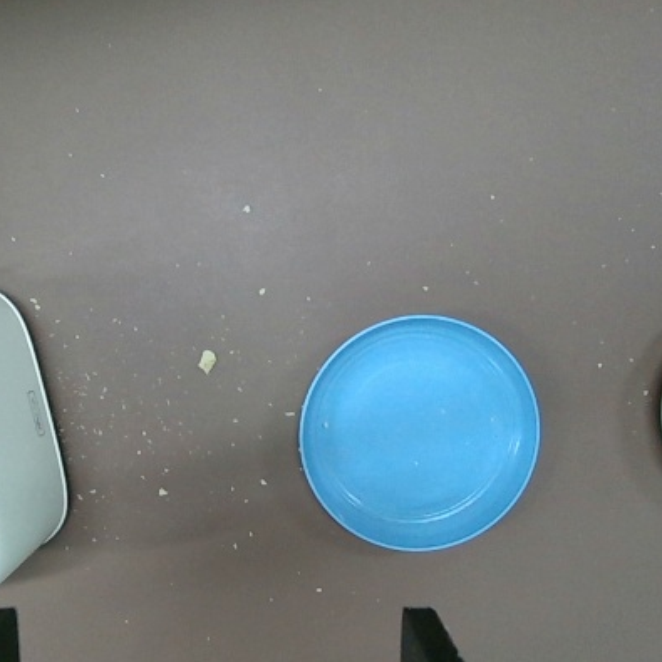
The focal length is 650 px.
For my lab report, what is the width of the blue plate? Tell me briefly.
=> 7.8 inches or so.
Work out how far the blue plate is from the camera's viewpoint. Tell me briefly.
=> Somewhere near 21.7 inches.
